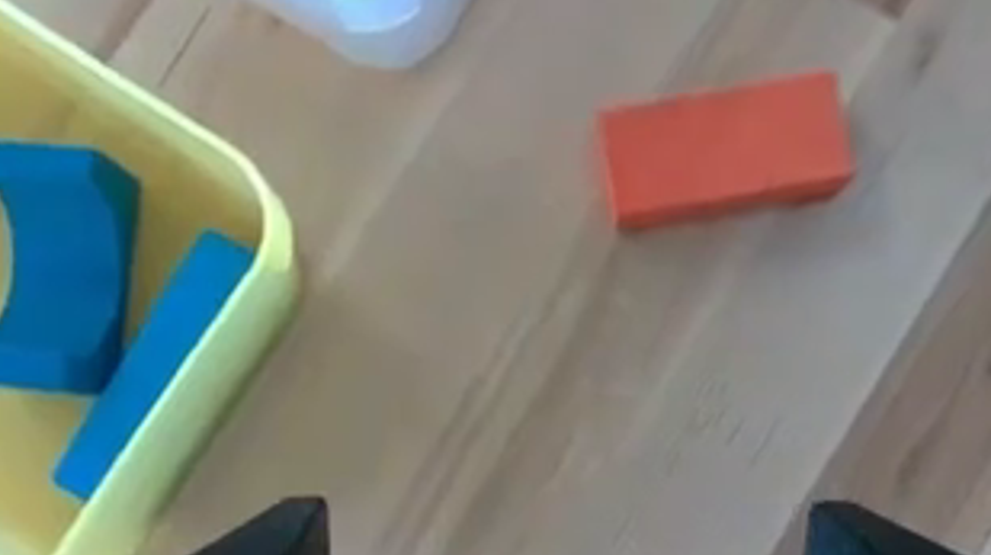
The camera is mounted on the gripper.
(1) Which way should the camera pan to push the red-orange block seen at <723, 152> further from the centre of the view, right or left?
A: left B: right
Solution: A
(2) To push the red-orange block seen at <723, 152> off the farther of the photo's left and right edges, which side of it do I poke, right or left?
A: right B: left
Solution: A
